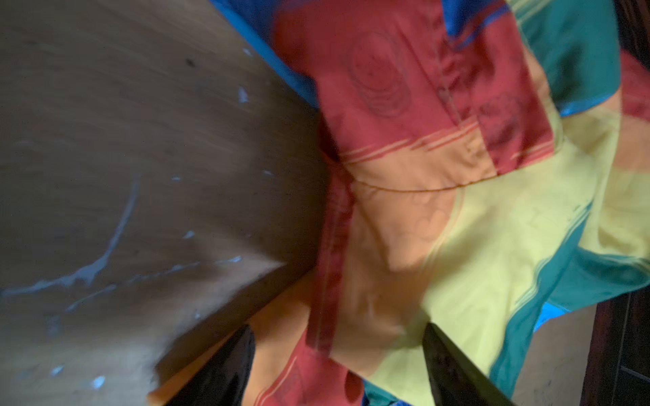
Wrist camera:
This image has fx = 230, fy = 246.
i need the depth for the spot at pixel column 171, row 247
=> approx. 10.5 centimetres
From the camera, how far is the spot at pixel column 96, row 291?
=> approx. 9.4 centimetres
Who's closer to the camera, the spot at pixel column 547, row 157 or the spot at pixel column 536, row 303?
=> the spot at pixel column 547, row 157
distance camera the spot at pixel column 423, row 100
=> approx. 8.5 centimetres
